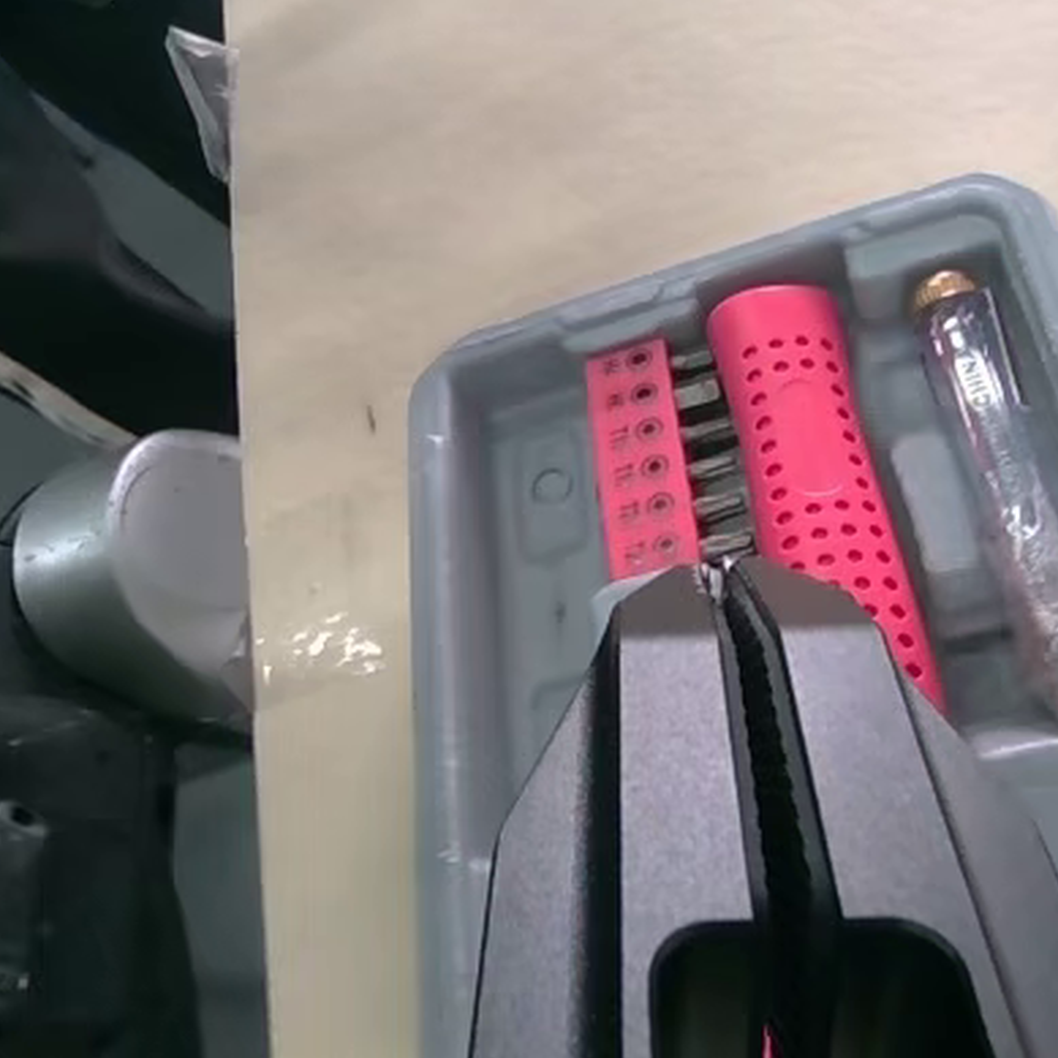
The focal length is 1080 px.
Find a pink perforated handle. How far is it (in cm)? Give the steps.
Position in the image: (822, 520)
Endpoints: (753, 523), (876, 489)
Apparent span = sqrt((876 - 753)^2 + (523 - 489)^2) = 128 px
Physical span ≈ 2.0 cm
Distance = focal length * physical span / apparent span = 1080 * 2.0 / 128 = 16.9 cm
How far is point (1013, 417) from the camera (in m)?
0.17
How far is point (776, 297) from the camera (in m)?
0.19
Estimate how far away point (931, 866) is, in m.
0.06
